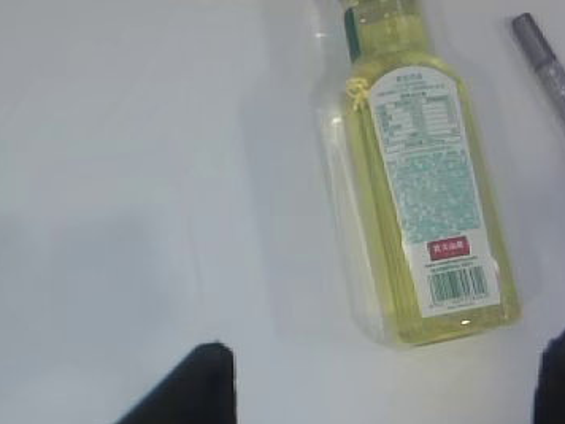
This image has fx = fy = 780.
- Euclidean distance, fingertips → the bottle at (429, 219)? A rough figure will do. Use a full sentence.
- Measured at the fingertips, my distance to the bottle at (429, 219) is 23 centimetres.
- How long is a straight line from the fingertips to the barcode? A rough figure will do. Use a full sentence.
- From the end effector fingertips to the barcode it is 23 centimetres.
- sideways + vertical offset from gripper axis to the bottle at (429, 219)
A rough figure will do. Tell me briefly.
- Go 2 centimetres right and 7 centimetres down.
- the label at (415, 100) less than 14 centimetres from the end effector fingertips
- No.
